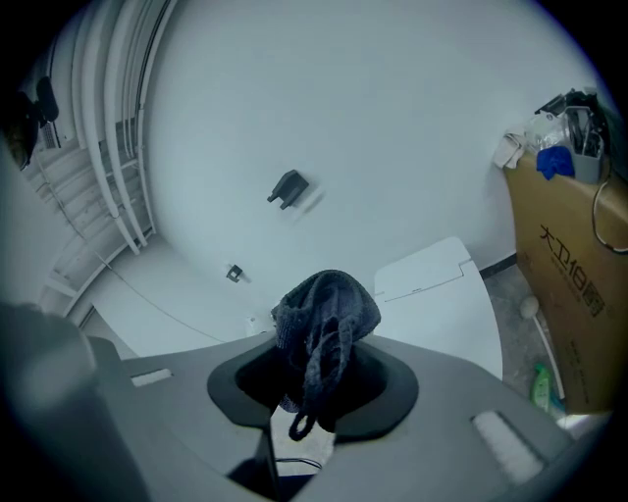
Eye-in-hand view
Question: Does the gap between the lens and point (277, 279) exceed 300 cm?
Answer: no

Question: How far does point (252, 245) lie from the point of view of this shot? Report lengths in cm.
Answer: 108.5 cm

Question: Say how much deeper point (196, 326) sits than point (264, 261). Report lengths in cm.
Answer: 55.3 cm

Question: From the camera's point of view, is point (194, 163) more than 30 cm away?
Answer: yes

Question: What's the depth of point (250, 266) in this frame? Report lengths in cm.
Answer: 129.9 cm

